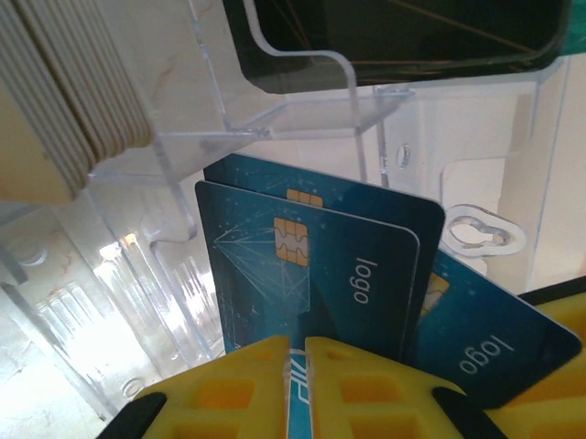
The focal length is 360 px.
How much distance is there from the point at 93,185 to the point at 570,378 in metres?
0.12

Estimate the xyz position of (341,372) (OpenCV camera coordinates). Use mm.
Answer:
(9, 30, 70)

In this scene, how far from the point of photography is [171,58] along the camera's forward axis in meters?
0.11

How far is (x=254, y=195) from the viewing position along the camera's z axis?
0.261ft

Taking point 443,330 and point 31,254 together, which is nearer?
point 443,330

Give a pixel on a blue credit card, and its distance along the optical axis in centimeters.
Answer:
(247, 274), 8.9 centimeters

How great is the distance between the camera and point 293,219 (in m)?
0.08

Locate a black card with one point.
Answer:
[403, 37]

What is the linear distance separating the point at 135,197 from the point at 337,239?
0.07 m

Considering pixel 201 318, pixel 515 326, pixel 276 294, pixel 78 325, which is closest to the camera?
pixel 515 326

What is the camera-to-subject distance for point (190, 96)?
0.387 feet

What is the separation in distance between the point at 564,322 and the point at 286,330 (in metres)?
0.06

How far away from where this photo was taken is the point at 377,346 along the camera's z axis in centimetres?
7.8

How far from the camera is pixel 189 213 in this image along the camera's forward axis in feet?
0.41

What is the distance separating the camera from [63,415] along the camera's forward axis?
10.9 centimetres

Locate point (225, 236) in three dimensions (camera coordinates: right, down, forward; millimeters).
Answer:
(-17, 4, 88)

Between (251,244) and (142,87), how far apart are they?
61 millimetres

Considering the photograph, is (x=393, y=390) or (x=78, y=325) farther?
(x=78, y=325)

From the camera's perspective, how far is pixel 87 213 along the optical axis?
0.10m
